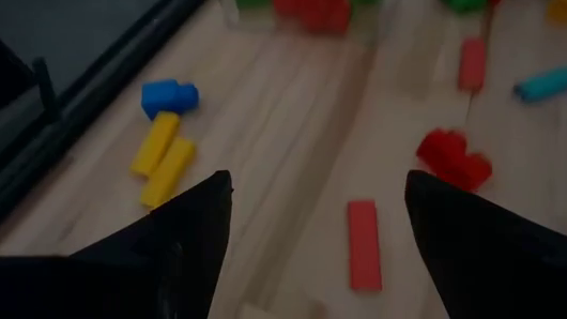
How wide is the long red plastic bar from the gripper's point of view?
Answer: 2.5 centimetres
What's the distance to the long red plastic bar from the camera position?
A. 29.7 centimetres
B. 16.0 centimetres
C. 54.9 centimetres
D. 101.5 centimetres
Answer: A
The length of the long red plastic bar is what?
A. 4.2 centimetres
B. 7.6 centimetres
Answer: B
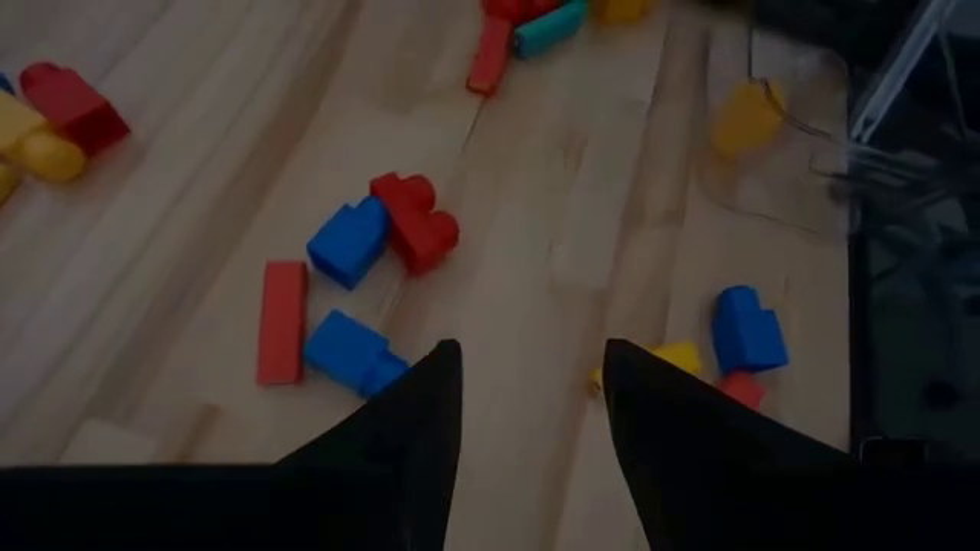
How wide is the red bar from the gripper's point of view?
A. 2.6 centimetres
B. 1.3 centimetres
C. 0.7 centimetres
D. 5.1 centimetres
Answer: A
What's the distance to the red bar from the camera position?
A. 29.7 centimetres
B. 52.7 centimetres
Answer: A
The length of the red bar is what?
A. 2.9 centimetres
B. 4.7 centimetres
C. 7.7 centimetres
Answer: C
